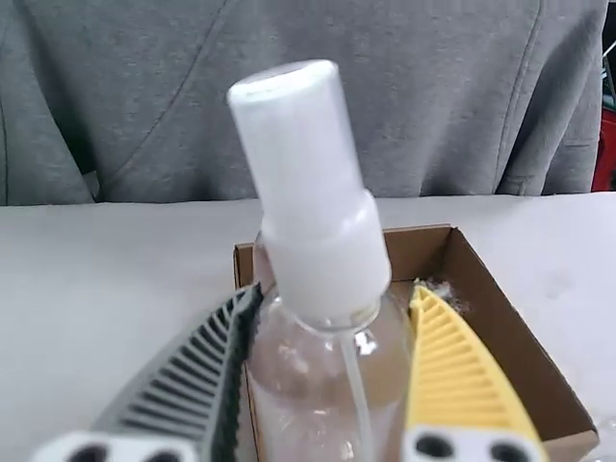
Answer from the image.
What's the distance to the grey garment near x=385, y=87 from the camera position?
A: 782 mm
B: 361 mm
B: 361 mm
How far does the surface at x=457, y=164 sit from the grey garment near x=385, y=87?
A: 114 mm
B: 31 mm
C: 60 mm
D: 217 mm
A: 114 mm
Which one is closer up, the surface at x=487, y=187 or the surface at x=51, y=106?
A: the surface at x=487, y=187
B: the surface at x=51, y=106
B: the surface at x=51, y=106
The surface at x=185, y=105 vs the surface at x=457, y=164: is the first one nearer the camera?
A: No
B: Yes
B: Yes
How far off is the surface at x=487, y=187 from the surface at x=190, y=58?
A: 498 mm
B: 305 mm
B: 305 mm
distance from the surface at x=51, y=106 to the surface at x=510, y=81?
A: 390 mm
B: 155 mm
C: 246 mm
A: 390 mm
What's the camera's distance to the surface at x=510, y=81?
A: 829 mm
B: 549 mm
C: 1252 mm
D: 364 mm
D: 364 mm
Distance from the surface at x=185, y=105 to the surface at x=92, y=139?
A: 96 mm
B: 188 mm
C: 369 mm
A: 96 mm
